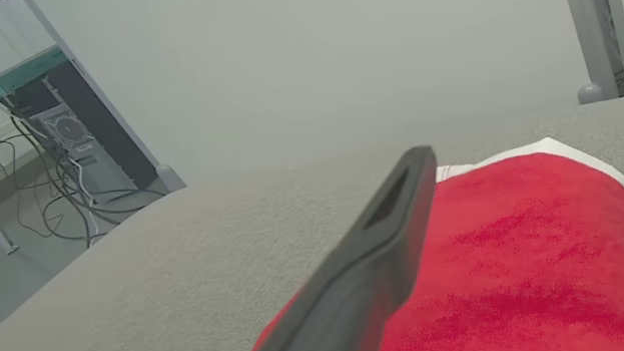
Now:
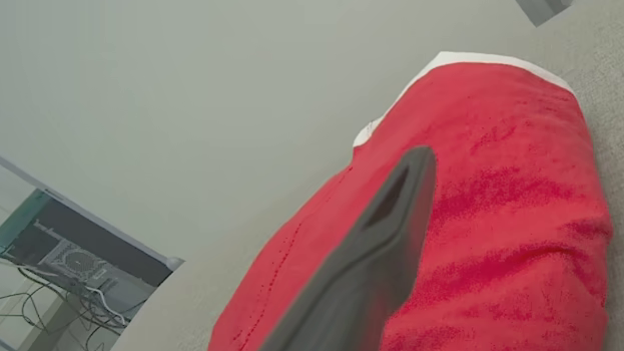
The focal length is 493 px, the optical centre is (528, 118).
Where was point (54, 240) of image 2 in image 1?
[55, 101]
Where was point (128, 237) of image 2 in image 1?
[131, 130]
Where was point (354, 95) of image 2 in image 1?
[395, 80]
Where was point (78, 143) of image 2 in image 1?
[120, 29]
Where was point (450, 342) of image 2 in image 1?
out of view
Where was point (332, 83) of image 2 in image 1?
[380, 62]
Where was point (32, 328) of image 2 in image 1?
out of view
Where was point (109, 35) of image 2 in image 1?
out of view
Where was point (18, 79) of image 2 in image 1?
out of view
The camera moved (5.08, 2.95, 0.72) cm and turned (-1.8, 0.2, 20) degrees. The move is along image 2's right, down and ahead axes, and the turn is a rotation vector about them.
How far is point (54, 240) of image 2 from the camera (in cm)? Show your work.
Same point in image 1: (55, 101)
Lens distortion: too large to triangulate
Estimated depth ~ 133.7 cm
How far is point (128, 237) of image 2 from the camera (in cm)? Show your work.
Same point in image 1: (131, 130)
Lens distortion: too large to triangulate
Estimated depth ~ 96.2 cm
